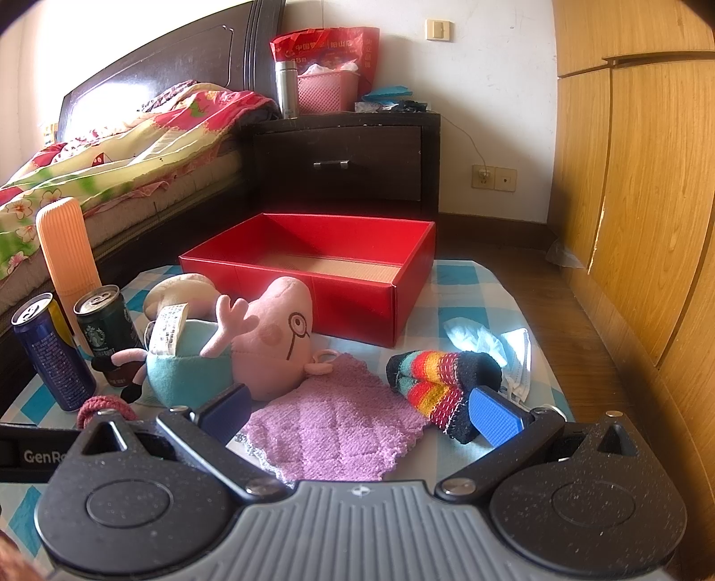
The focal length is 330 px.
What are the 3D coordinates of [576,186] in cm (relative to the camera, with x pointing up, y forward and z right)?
(37.9, 81.2, 66.6)

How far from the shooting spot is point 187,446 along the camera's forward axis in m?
0.07

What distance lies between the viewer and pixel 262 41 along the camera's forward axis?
84.1cm

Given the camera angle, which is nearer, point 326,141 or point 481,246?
point 326,141

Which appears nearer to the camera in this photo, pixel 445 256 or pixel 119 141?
pixel 119 141

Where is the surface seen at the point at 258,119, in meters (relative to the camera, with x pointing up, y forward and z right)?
(0.563, 0.836, -0.298)

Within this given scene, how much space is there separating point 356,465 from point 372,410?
0.05 m

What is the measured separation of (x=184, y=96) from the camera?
84.2cm

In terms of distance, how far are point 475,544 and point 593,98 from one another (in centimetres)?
103.4

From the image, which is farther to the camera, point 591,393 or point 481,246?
point 481,246

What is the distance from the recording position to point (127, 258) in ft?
1.62

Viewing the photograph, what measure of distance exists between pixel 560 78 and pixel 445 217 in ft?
2.35

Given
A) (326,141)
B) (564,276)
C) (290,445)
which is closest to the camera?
(290,445)

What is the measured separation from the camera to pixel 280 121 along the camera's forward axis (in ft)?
2.50

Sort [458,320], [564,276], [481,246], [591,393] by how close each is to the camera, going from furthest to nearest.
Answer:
[481,246], [564,276], [591,393], [458,320]

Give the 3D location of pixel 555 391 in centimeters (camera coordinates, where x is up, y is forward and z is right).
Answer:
(-7.5, 26.0, 17.9)

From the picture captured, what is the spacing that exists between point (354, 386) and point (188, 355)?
0.13 metres

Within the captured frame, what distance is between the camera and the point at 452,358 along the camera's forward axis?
0.21 m

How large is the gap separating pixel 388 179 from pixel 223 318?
68.4 centimetres

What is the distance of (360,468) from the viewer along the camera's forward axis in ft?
0.59

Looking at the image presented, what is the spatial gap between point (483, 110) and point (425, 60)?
273 mm

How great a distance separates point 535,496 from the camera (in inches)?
1.92

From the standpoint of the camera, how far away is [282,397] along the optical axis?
0.776ft
